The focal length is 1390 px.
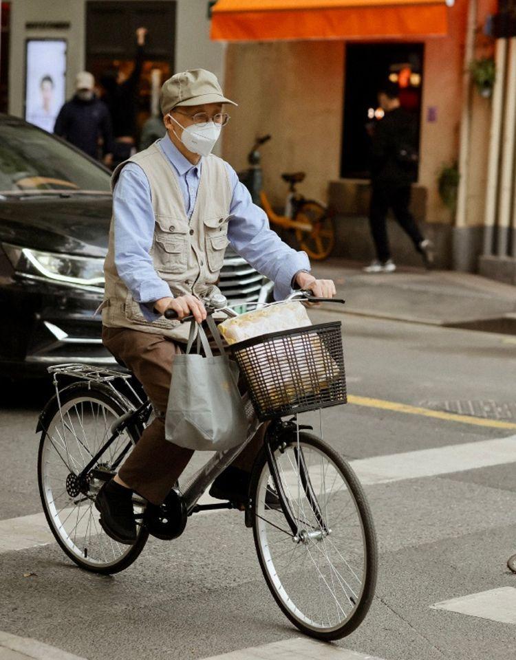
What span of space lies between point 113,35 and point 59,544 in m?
15.8

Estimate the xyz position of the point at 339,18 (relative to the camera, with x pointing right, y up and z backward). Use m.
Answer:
(0.97, 3.72, -16.59)

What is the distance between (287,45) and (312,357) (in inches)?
566

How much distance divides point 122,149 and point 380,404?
272 inches

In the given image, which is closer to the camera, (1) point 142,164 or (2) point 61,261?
(1) point 142,164

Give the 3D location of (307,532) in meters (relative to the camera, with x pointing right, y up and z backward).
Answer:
(0.17, -0.68, -4.69)

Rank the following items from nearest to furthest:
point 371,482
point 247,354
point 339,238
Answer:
point 247,354 < point 371,482 < point 339,238

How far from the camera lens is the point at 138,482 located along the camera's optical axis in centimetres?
494

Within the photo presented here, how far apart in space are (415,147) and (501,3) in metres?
2.17

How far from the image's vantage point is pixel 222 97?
483 cm

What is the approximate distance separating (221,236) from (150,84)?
1552 cm

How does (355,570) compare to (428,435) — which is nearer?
(355,570)

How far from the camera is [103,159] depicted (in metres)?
15.8

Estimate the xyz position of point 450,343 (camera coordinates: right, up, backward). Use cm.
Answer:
(165, -11, -1191)

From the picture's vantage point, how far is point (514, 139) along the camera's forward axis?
52.8 ft

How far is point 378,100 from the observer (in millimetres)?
17922

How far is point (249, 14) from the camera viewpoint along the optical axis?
56.8ft

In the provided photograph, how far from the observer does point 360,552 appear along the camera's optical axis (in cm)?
448

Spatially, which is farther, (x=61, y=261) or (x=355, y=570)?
(x=61, y=261)

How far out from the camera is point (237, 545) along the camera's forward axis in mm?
5750

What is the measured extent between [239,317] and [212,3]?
1533 cm

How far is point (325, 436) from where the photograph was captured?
7.98 metres

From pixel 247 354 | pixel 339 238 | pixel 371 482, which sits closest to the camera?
pixel 247 354
